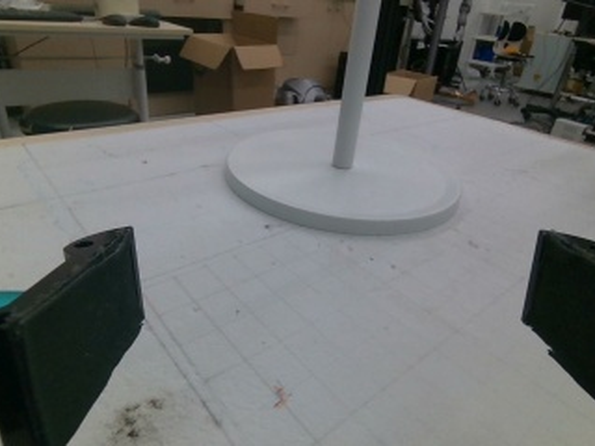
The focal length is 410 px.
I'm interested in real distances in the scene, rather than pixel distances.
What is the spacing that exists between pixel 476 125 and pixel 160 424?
25.98 inches

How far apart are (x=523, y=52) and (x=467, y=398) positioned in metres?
3.766

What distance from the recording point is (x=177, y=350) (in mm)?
183

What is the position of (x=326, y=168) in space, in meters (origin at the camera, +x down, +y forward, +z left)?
(-0.050, 0.366, -0.026)

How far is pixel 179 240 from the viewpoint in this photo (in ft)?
0.872

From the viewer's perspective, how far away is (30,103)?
164.4cm

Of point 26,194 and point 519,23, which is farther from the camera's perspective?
point 519,23

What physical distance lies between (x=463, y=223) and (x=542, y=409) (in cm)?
17.9

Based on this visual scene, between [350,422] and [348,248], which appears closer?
[350,422]

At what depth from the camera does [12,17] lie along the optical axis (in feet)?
4.515

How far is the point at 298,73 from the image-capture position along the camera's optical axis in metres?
3.005

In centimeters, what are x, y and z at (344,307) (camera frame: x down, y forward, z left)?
(4.6, 22.2, -2.6)

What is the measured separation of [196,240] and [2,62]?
230.4cm

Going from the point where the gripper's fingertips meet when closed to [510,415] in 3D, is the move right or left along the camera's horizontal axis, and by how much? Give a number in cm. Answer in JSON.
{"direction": "right", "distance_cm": 8.2}

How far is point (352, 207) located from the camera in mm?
305

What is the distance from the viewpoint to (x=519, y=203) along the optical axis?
0.389 meters

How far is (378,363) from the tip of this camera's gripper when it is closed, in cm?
9.9

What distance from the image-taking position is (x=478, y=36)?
3.344 metres

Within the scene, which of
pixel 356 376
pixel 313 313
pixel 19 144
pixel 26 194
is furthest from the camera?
pixel 19 144

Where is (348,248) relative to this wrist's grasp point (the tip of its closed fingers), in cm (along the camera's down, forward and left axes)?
(1.0, 16.4, -2.7)

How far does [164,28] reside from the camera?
60.64 inches

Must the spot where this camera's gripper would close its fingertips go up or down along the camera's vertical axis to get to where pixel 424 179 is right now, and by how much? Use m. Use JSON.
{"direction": "up", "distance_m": 0.047}

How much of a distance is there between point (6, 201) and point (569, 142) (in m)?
0.716

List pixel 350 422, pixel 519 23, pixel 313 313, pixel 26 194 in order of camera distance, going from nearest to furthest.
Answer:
pixel 350 422, pixel 313 313, pixel 26 194, pixel 519 23

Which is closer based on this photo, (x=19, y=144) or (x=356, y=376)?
(x=356, y=376)

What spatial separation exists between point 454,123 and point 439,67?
3036mm

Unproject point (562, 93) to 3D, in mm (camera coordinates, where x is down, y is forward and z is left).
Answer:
(-953, 2977, -1952)
